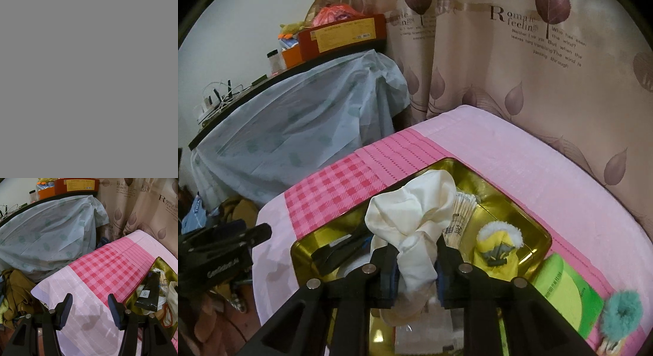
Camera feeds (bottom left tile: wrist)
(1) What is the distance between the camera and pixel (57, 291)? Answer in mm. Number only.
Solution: 192
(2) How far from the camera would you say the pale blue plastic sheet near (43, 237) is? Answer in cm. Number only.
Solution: 51
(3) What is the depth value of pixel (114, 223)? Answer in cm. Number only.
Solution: 50
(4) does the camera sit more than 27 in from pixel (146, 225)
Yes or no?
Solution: No.
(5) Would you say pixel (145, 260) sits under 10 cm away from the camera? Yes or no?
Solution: No.
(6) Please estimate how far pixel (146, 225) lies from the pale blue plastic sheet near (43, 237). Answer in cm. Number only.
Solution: 70
